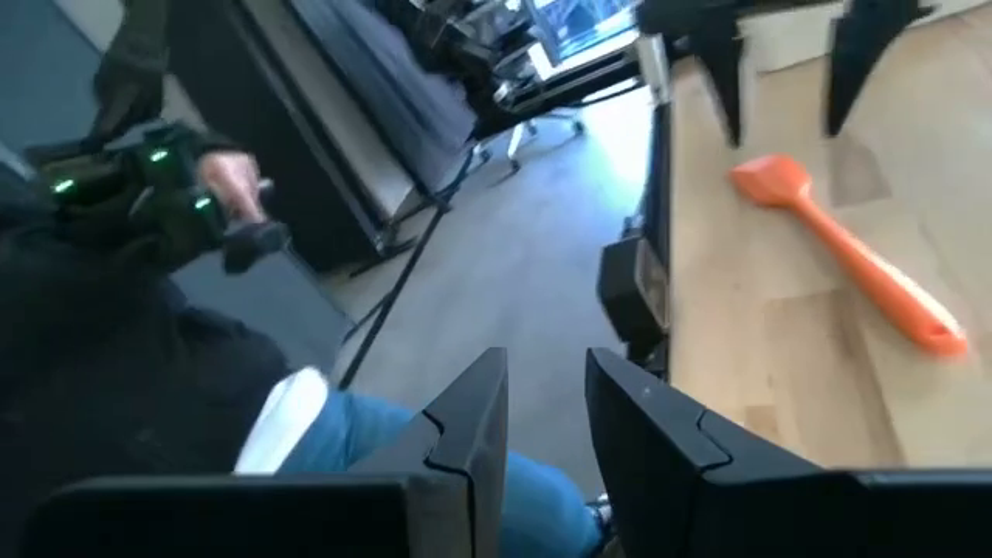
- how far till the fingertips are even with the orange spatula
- approximately 25.4 cm
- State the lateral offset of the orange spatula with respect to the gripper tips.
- 17.6 cm to the right
